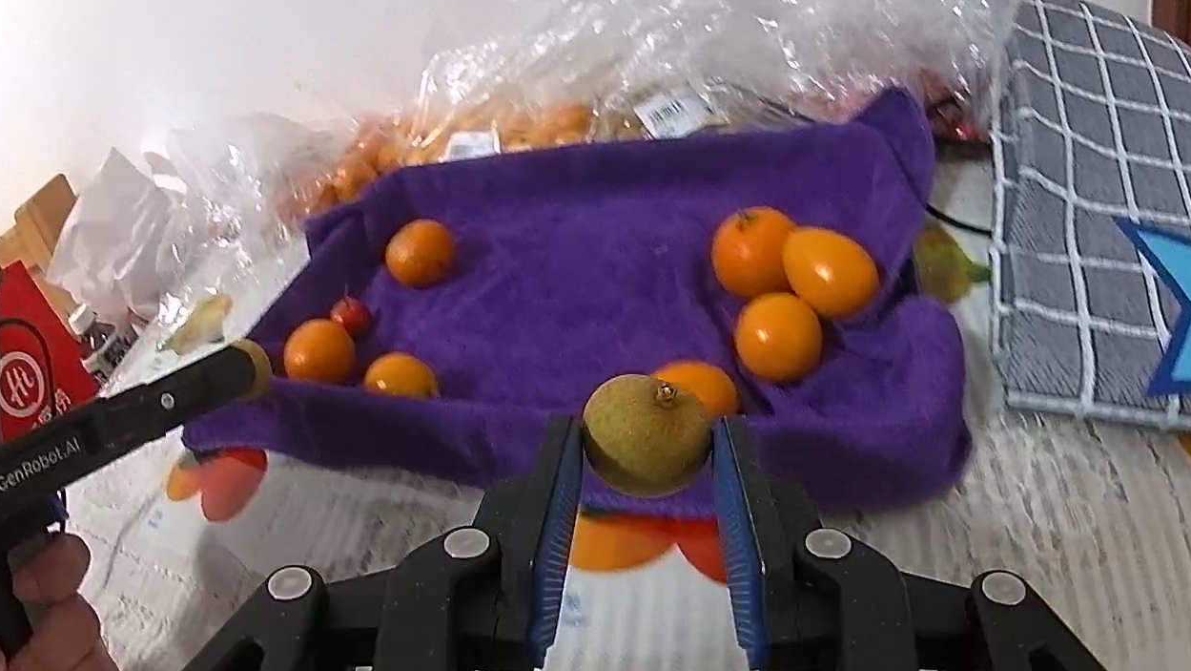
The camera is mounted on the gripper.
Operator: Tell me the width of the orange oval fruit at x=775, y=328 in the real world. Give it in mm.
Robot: A gripper closing on the orange oval fruit at x=775, y=328 needs an opening of about 33 mm.
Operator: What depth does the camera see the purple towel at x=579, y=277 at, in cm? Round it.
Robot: The z-distance from the camera to the purple towel at x=579, y=277 is 31 cm.
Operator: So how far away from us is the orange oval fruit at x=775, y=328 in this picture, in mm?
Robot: Looking through the camera, the orange oval fruit at x=775, y=328 is about 213 mm away.
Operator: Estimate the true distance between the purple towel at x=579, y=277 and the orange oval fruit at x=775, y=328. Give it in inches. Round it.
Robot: Between the purple towel at x=579, y=277 and the orange oval fruit at x=775, y=328, the distance is 5 in.
